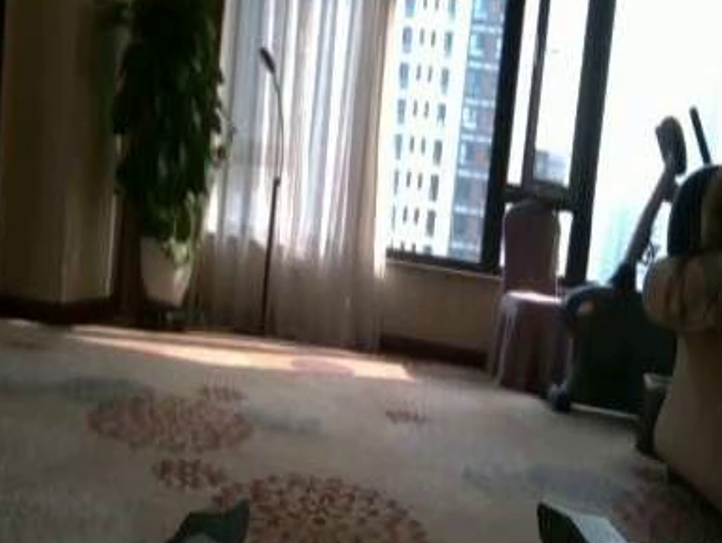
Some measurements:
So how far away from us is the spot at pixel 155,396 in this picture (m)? About 2.37 meters from the camera.
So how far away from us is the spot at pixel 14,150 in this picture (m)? About 3.45 meters from the camera.
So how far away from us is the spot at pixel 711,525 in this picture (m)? About 1.94 meters from the camera.
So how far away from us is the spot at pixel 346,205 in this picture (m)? About 4.19 meters from the camera.
